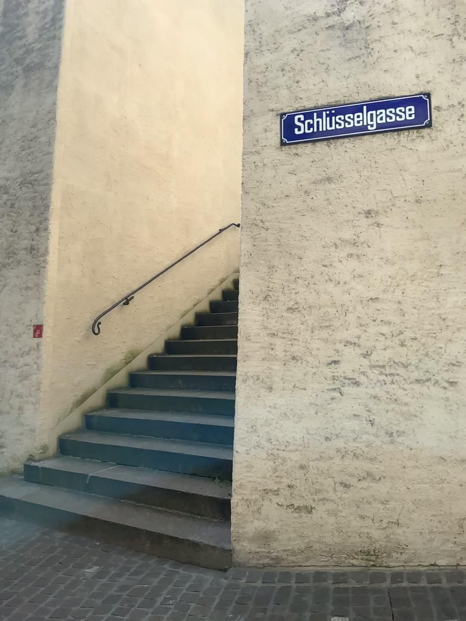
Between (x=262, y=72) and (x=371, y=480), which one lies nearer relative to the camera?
(x=371, y=480)

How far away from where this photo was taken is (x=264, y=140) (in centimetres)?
332

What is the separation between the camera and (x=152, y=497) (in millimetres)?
3912

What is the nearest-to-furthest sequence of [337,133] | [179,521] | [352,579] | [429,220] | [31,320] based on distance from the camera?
[352,579] < [429,220] < [337,133] < [179,521] < [31,320]

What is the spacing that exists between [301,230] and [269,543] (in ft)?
6.19

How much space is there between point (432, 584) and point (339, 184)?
226cm

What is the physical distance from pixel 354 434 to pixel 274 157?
1767 millimetres

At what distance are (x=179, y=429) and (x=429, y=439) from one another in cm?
247

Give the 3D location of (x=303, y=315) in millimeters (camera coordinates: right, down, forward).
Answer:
(420, 40, 3137)

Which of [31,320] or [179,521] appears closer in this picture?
[179,521]

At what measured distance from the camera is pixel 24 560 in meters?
3.40

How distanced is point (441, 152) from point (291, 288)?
117 centimetres

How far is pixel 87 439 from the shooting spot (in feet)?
15.8

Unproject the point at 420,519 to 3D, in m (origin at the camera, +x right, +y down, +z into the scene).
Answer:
(1.02, 1.15, 2.84)

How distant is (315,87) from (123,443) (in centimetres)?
332

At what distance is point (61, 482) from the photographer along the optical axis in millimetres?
4352

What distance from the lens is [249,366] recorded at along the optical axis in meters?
3.18

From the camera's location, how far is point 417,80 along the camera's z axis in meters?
3.10

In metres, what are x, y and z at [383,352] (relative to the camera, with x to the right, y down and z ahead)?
(0.86, 0.25, 2.99)

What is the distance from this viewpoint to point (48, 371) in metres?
4.91

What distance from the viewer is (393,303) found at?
300 cm

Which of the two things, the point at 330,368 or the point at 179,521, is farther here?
the point at 179,521

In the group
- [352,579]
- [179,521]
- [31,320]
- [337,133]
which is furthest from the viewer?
[31,320]
